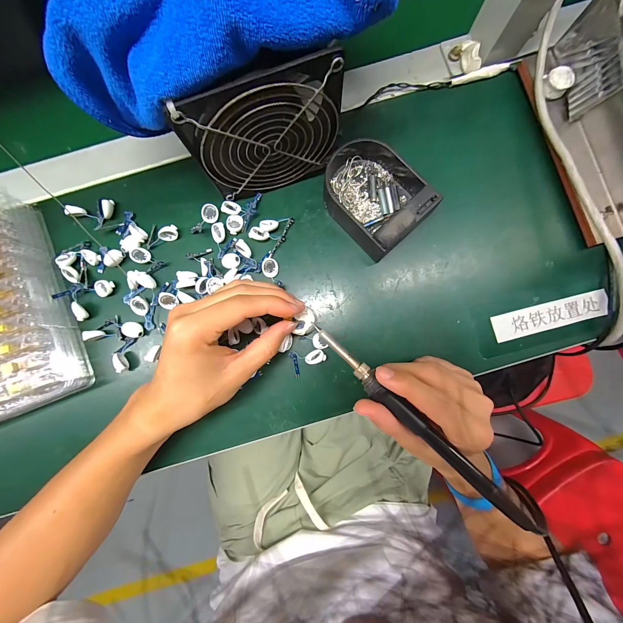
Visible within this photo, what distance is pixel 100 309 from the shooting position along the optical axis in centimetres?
28.5

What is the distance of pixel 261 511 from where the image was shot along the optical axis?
0.40m

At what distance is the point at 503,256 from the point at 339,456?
1.126ft

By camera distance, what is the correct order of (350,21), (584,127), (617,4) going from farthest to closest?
(584,127) → (617,4) → (350,21)

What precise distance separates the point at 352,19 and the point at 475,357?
27.4 centimetres

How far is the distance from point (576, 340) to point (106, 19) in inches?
16.62

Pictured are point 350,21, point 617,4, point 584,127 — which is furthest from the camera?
point 584,127

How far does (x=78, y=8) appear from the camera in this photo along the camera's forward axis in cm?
14.8

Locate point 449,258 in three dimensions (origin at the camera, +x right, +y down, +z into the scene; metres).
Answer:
(0.137, -0.053, 0.279)

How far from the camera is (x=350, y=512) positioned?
39.2 centimetres

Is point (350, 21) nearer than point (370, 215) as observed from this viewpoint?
Yes

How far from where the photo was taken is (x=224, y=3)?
13.8 cm

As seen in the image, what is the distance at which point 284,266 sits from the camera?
0.28 metres

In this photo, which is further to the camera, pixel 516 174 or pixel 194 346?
pixel 516 174

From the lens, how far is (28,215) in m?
0.27

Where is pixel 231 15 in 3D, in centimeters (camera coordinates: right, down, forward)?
(-4.0, -14.9, 14.1)

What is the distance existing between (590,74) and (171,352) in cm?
42.3

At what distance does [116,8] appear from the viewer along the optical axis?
0.475ft

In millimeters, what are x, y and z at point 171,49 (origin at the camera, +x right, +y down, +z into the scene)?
(-76, -143, 153)

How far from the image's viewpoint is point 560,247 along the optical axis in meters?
0.28

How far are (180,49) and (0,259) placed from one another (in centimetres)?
25.5

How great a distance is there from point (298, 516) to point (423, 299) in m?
0.35
